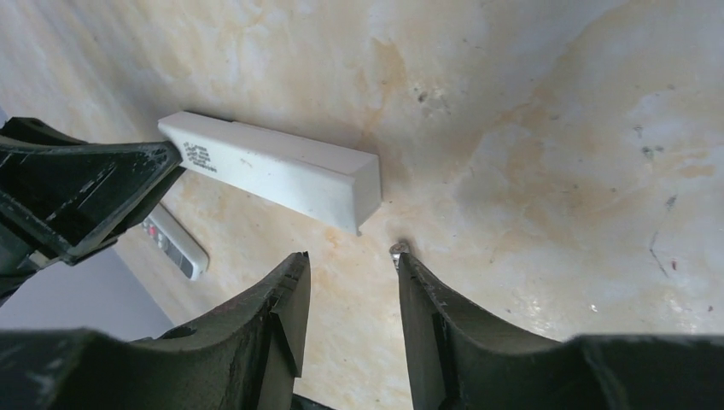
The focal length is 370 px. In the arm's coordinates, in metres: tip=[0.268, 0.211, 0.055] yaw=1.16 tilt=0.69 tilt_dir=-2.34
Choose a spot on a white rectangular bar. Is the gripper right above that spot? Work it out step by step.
White rectangular bar: pixel (312, 175)
Where the gripper would land: (405, 210)
Gap right in the image ≈ -0.033 m
Gap up in the image ≈ 0.019 m
Image right, in the arm's axes = (cos(yaw), sin(yaw)) = (cos(1.16), sin(1.16)) = (0.399, 0.917)
Image up, in the arm's axes = (-sin(yaw), cos(yaw)) = (-0.917, 0.399)
Move = gap right × image right + gap up × image up = -0.033 × (0.399, 0.917) + 0.019 × (-0.917, 0.399) = (-0.031, -0.023) m
Target = tip + move = (0.268, 0.211) + (-0.031, -0.023) = (0.237, 0.188) m
Length of the move = √((-0.031)² + (-0.023)²) = 0.039 m
Lined up (within 0.02 m)? 0.039 ≥ 0.02, so no
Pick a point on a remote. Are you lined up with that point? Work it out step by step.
Remote: pixel (174, 241)
Where the gripper would land: (405, 210)
Gap right in the image ≈ -0.239 m
Gap up in the image ≈ -0.139 m
Image right, in the arm's axes = (cos(yaw), sin(yaw)) = (cos(1.16), sin(1.16)) = (0.399, 0.917)
Image up, in the arm's axes = (-sin(yaw), cos(yaw)) = (-0.917, 0.399)
Move = gap right × image right + gap up × image up = -0.239 × (0.399, 0.917) + (-0.139) × (-0.917, 0.399) = (0.032, -0.275) m
Target = tip + move = (0.268, 0.211) + (0.032, -0.275) = (0.300, -0.064) m
Length of the move = √(0.032² + (-0.275)²) = 0.277 m
Lined up (within 0.02 m)? 0.277 ≥ 0.02, so no
